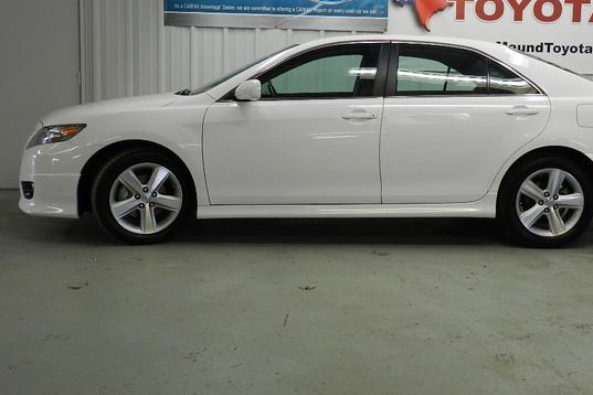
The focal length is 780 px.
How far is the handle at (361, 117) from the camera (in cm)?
521.1
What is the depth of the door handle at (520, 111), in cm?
529.5
